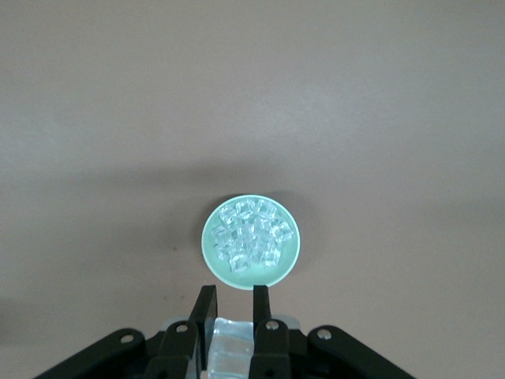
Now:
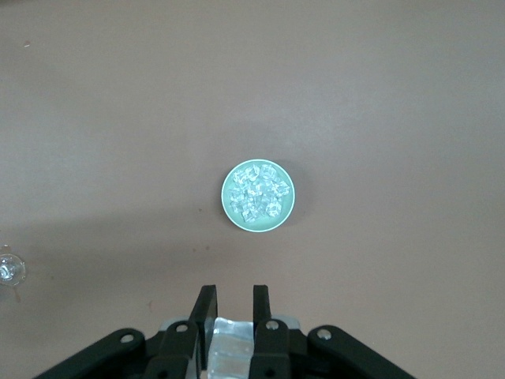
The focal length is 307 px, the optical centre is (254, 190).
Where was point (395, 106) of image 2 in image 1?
[440, 130]
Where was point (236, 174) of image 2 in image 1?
[223, 211]
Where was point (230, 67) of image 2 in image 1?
[222, 62]
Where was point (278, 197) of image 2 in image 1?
[278, 243]
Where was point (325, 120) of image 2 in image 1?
[346, 142]
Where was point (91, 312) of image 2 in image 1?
[30, 367]
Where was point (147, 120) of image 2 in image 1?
[108, 128]
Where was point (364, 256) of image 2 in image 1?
[380, 316]
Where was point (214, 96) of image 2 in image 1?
[199, 101]
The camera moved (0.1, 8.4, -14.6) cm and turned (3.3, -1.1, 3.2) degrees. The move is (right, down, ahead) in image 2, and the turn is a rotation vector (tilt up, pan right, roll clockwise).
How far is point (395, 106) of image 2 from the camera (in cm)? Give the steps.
In image 1: (440, 130)
Lens distortion: small
Without the rotation = (440, 130) rotated by (-3.3, 1.1, -3.2) degrees = (443, 137)
Shift in x = 443 - 395 = 48 px
Pixels from centre = 443 - 254 = 189 px
Depth = (focal length * move right - pixels from centre * move ahead) / shift = (307 * 0.1 - 189 * (-14.6)) / 48 = (30.7 - (-2759.4)) / 48 = 2790.1 / 48 = 58.1 cm
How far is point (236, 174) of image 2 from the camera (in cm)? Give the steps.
In image 1: (223, 211)
Lens distortion: small
Without the rotation = (223, 211) rotated by (-3.3, 1.1, -3.2) degrees = (230, 230)
Shift in y = 230 - 174 = 56 px
Pixels from centre = 230 - 190 = 40 px
Depth = (focal length * move down - pixels from centre * move ahead) / shift = (307 * 8.4 - 40 * (-14.6)) / 56 = (2578.8 - (-584)) / 56 = 3162.8 / 56 = 56.5 cm
